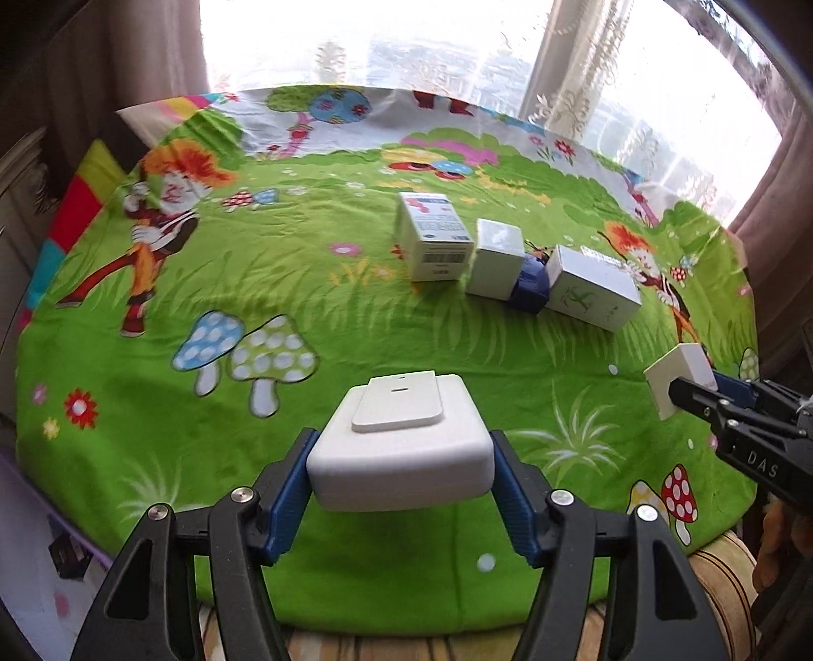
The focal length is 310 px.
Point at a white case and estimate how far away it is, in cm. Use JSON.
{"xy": [402, 443], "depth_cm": 9.8}
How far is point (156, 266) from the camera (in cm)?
21.2
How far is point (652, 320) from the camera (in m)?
0.258
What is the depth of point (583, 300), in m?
0.216
